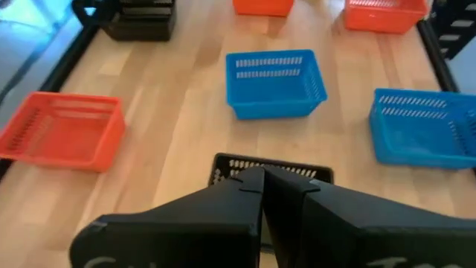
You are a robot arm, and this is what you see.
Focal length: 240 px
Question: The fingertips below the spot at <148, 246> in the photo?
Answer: No.

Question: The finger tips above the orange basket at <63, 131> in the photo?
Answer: No.

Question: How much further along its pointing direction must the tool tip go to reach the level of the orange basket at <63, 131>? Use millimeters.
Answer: 274

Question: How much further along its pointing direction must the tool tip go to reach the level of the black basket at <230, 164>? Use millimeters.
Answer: 197

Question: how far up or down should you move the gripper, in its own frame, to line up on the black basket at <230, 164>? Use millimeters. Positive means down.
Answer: 91

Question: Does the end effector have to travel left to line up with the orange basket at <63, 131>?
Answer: Yes.

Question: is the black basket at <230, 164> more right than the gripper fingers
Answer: No.

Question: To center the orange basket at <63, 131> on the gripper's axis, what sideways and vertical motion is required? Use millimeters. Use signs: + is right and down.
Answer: (-301, 71)

